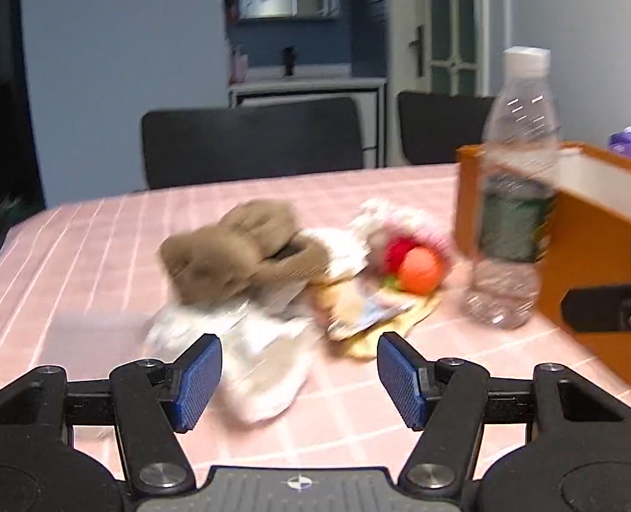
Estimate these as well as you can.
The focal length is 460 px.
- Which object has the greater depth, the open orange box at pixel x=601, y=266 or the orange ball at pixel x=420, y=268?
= orange ball
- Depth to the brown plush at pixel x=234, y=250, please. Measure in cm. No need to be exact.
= 32
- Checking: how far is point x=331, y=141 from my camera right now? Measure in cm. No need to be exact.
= 84
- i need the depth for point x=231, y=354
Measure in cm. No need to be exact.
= 27
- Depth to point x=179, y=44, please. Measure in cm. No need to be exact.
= 177
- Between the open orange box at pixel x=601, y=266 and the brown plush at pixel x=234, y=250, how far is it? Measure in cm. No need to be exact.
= 28
